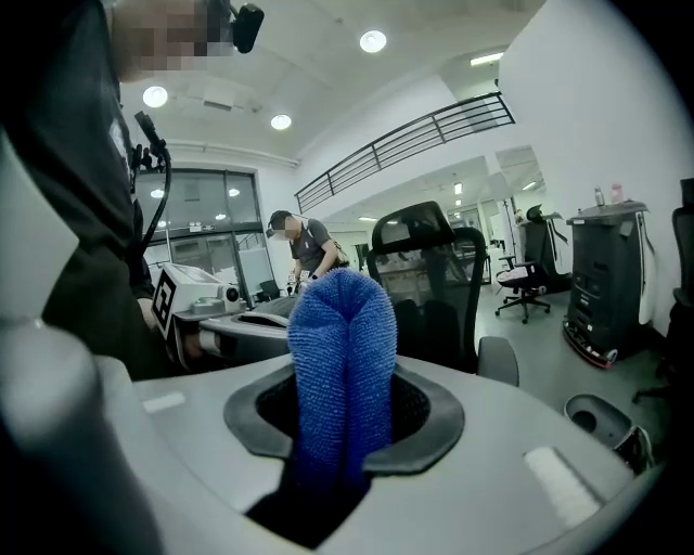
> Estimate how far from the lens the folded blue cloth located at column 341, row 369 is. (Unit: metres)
0.07 m
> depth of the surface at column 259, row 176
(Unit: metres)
4.04 m
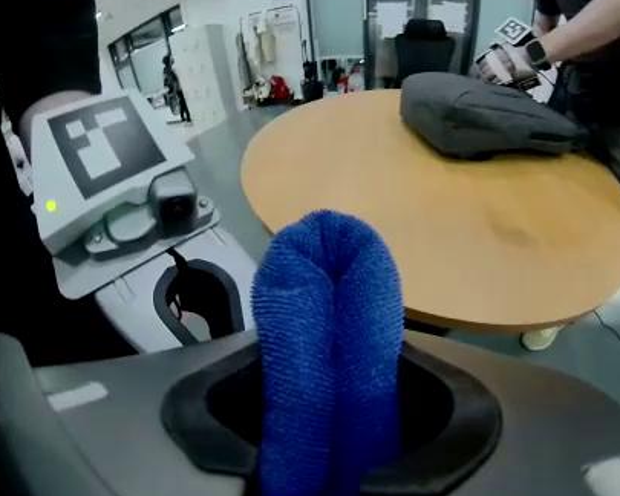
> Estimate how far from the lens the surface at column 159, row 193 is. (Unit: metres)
0.11 m
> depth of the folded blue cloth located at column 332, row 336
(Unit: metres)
0.09 m
